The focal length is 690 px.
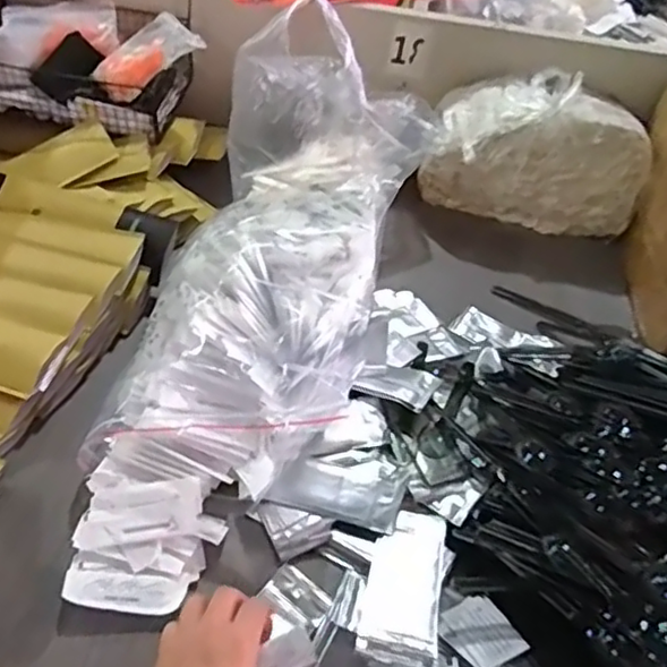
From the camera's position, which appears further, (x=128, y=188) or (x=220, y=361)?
(x=128, y=188)

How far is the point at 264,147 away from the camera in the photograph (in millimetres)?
761

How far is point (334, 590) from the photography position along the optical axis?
575 mm

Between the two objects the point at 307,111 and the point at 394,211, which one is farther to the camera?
the point at 394,211

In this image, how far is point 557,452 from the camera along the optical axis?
58.9 centimetres

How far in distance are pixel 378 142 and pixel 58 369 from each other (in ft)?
1.462

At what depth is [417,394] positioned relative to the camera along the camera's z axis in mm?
648

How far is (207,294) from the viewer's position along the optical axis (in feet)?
2.002

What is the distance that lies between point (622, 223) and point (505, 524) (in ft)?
1.548

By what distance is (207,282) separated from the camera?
627 millimetres

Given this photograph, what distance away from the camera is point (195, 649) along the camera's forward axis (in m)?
0.453

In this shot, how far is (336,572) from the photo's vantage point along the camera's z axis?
59.3 cm

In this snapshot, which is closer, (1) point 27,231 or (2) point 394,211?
(1) point 27,231

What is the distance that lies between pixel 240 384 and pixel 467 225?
0.447m

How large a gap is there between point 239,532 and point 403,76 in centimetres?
62.1

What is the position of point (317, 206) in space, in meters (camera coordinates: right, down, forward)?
(-0.018, -0.132, 0.713)

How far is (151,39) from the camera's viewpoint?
0.831m

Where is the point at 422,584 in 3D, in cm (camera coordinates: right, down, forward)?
(6.8, 19.6, 55.2)

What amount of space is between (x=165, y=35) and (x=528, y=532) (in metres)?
0.691

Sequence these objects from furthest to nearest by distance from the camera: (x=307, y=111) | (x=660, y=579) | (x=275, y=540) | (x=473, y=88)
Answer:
(x=473, y=88) > (x=307, y=111) > (x=275, y=540) > (x=660, y=579)

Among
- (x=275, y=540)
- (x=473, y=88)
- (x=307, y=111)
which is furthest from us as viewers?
(x=473, y=88)

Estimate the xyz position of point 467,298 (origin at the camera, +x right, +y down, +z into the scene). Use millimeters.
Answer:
(154, -42, 824)

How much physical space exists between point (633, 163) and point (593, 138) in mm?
57
